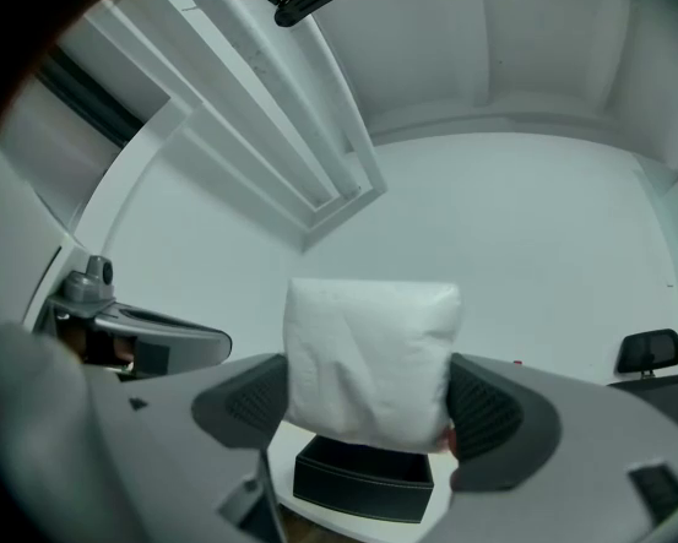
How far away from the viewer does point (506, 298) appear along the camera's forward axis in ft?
1.907

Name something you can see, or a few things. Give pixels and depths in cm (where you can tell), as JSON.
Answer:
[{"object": "tissue", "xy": [370, 357], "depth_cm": 7.0}, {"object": "chair", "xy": [649, 349]}, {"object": "counter", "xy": [287, 449]}, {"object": "open container", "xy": [365, 486]}]

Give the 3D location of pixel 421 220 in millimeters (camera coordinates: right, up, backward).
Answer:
(431, 274, -892)

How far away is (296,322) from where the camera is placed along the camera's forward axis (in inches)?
3.51

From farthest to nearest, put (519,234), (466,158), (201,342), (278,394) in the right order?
(466,158) → (519,234) → (201,342) → (278,394)

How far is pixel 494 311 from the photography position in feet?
1.947

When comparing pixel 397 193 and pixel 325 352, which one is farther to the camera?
pixel 397 193

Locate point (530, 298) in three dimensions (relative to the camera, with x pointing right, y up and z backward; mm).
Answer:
(784, -124, -527)

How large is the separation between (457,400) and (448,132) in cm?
190.2

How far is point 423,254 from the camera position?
0.827 meters

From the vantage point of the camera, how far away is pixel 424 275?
792 millimetres

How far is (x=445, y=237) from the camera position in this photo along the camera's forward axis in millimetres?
797

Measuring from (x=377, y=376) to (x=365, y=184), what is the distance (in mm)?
1293

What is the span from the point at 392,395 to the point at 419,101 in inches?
95.94

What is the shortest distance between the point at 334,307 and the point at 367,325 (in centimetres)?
1.8

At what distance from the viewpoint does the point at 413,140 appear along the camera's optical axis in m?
1.133

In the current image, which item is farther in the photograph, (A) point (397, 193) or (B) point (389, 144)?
(B) point (389, 144)

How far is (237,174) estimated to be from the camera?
0.813 metres
